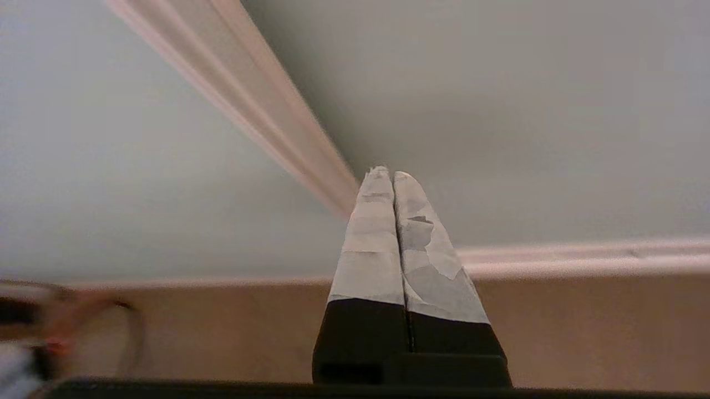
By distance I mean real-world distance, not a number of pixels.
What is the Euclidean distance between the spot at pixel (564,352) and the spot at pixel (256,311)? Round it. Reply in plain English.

Straight-line distance, the spot at pixel (564,352) to the spot at pixel (256,311): 65 cm.

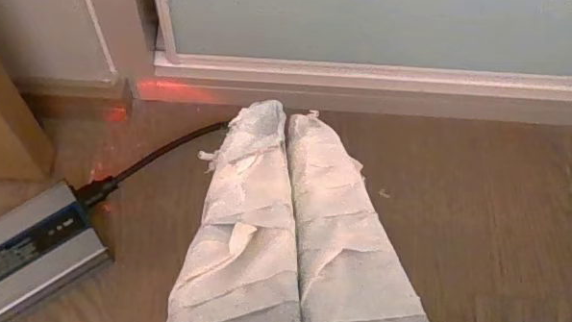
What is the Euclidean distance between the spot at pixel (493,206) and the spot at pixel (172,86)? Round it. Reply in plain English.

Straight-line distance, the spot at pixel (493,206) to the spot at pixel (172,86): 41 cm.

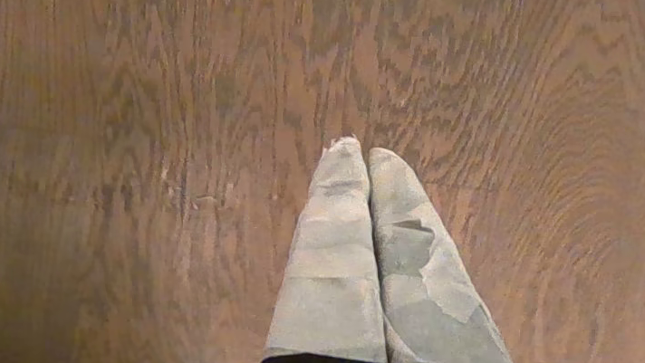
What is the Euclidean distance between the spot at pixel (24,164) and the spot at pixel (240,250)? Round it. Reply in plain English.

Straight-line distance, the spot at pixel (24,164) to the spot at pixel (240,250): 22 cm.

